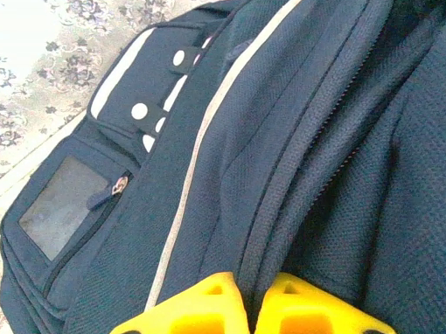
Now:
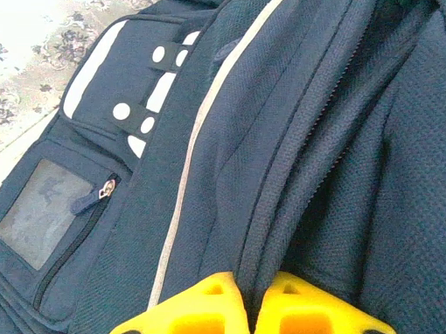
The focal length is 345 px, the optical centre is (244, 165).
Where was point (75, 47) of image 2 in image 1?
[79, 70]
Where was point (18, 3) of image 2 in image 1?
[27, 33]
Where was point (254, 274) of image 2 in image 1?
moved
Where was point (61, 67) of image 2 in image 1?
[66, 90]
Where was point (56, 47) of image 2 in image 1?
[61, 71]
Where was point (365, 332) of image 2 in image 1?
on the gripper
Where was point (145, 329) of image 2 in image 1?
on the gripper
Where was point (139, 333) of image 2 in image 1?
on the gripper
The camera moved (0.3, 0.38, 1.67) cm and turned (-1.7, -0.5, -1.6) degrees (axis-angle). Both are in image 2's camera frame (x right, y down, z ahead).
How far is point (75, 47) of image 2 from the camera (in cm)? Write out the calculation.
Match in image 1: (79, 70)
Lens distortion: small
With the camera's turn undone = (79, 70) rotated by (1.7, 0.5, 1.6) degrees = (84, 55)
Disparity in x = 84 - 75 = 9 px, too small to triangulate
Depth ≈ 39.0 cm
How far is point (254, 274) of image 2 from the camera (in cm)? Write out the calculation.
Match in image 1: it moved, so can't triangulate
Depth ≈ 7.7 cm
